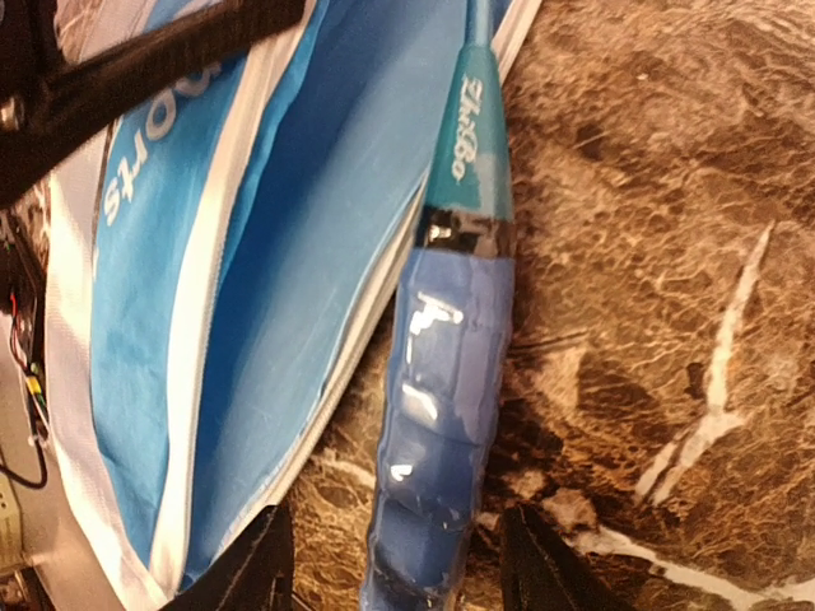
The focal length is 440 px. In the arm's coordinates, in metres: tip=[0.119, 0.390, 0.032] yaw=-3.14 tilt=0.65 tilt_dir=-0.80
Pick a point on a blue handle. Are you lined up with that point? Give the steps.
Blue handle: pixel (453, 295)
Spot straight below the gripper: (397, 527)
Offset right in the image: about 0.014 m
Offset up in the image: about 0.054 m
Image right, in the arm's axes = (cos(yaw), sin(yaw)) = (cos(-3.14), sin(-3.14)) = (-1.000, -0.002)
Image up, in the arm's axes = (-sin(yaw), cos(yaw)) = (0.002, -1.000)
Move = offset right * image right + offset up * image up = 0.014 * (-1.000, -0.002) + 0.054 * (0.002, -1.000) = (-0.014, -0.054) m
Target = tip + move = (0.119, 0.390) + (-0.014, -0.054) = (0.105, 0.336) m
Length of the move = sqrt((-0.014)^2 + (-0.054)^2) = 0.056 m
Lined up (within 0.02 m)? 0.056 >= 0.02, so no
